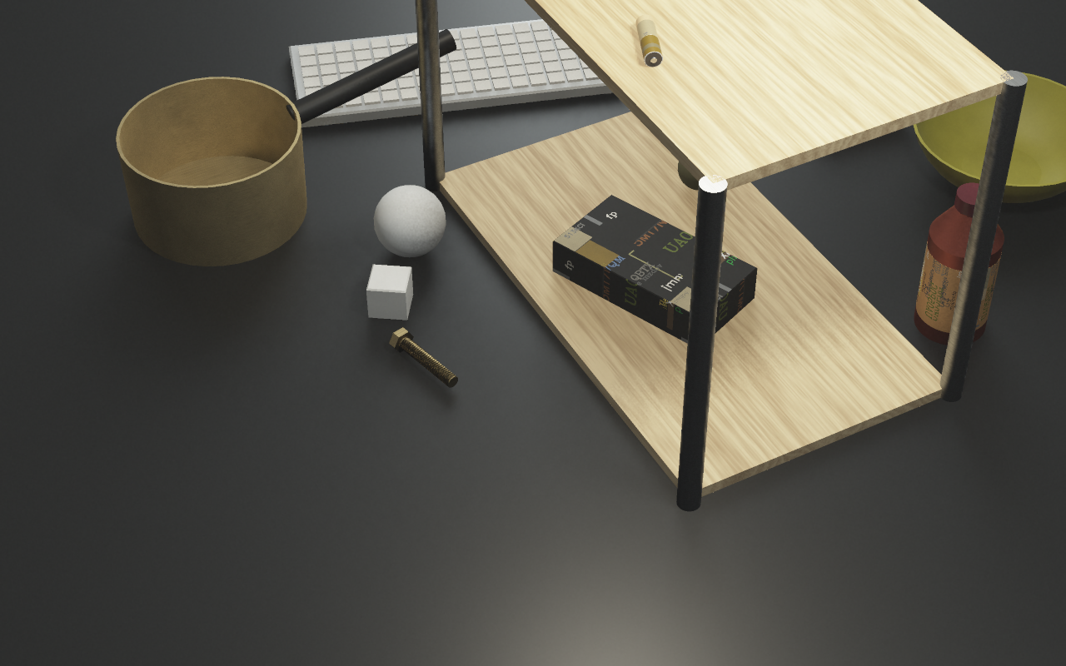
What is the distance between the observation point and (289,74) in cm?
200.2

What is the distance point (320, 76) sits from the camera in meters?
1.98

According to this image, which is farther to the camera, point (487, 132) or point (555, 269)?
point (487, 132)

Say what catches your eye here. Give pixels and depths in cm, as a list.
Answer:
- cube [390,292]: 170.2 cm
- ball [410,221]: 174.1 cm

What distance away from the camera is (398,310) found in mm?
1715

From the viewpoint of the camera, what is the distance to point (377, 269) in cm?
172.2

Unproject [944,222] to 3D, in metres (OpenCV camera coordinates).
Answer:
(0.351, -0.094, 1.638)

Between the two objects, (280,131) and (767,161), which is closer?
(767,161)

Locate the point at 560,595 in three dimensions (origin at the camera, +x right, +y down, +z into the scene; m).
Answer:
(0.022, 0.204, 1.492)

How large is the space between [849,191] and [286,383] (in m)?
0.58

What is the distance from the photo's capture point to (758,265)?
1.76 metres

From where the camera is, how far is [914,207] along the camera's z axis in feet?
6.03

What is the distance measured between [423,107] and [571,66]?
0.800 feet

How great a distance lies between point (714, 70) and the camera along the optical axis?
1.44 metres

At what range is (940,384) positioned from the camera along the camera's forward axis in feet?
5.39

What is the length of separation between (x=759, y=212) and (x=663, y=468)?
0.34m

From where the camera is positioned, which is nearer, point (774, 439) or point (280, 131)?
point (774, 439)
